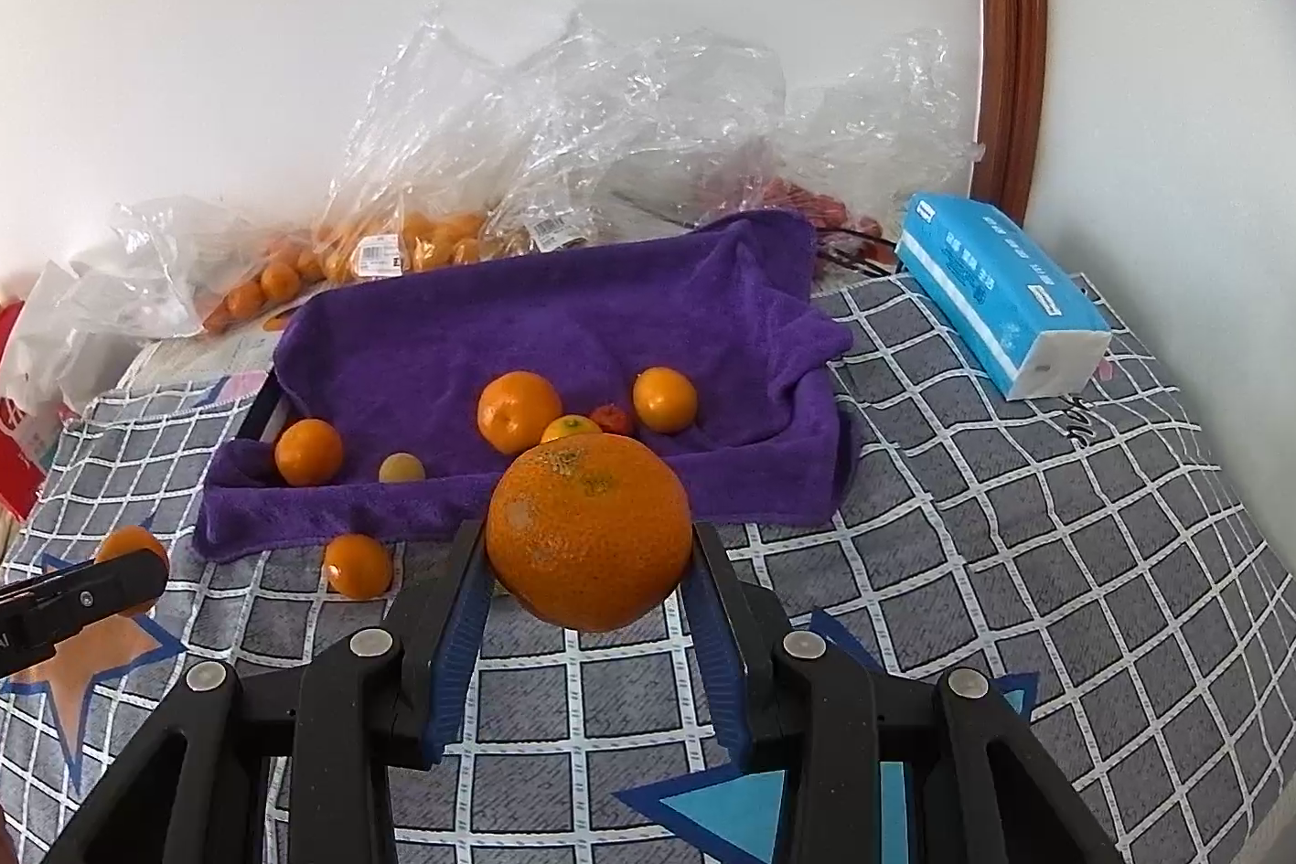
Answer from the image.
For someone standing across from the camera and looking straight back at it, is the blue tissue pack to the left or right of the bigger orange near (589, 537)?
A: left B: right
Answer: A: left
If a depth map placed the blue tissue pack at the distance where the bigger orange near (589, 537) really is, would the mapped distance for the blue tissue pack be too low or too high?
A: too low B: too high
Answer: A: too low
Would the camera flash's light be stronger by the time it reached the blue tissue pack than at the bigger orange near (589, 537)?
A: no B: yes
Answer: A: no
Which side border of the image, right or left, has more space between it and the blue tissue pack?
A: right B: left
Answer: B: left
